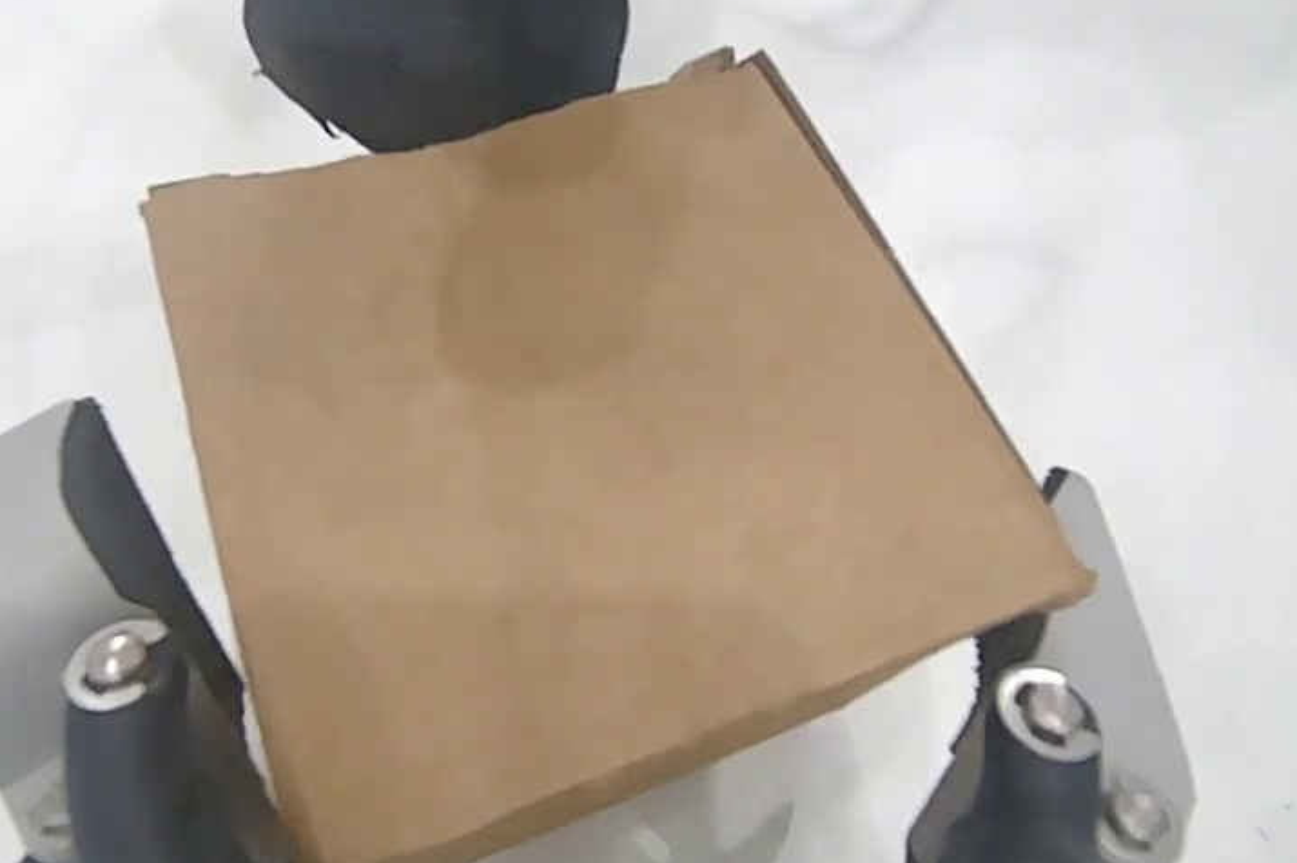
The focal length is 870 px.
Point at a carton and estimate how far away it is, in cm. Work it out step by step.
Position in the image: (583, 483)
Endpoints: (220, 566), (905, 277)
Apparent size = √((905 − 220)² + (566 − 277)²) = 743 px
Actual size ≈ 7.6 cm
Distance = focal length × actual size ÷ apparent size = 870 × 7.6 ÷ 743 = 8.9 cm
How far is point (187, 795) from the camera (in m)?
0.066
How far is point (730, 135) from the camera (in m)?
0.106
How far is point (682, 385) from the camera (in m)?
0.087
